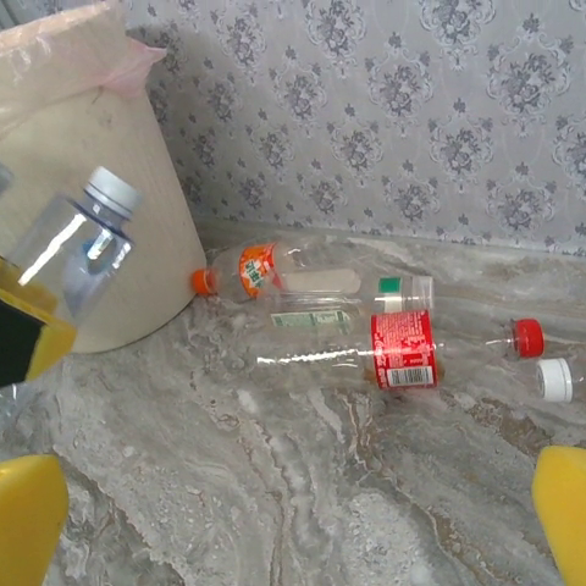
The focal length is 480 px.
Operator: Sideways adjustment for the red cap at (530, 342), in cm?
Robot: right by 17.6
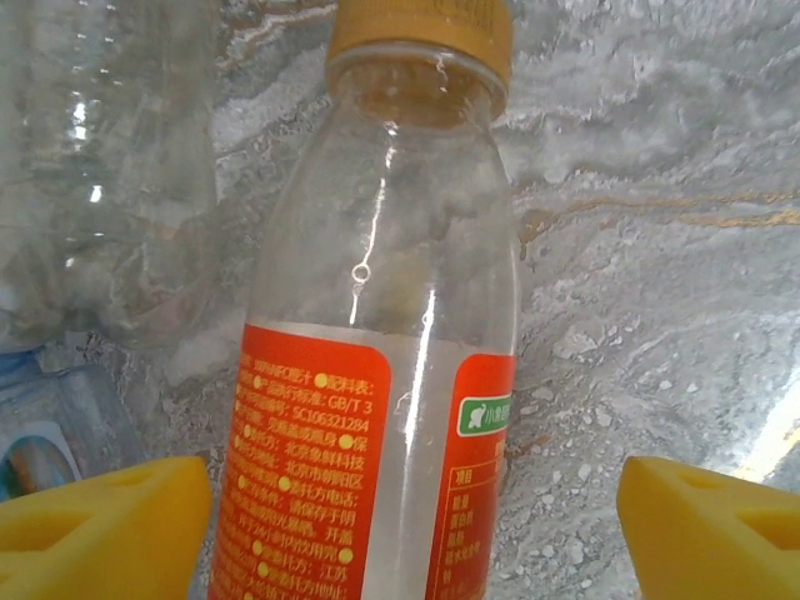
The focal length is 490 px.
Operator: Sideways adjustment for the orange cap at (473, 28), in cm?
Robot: right by 1.1
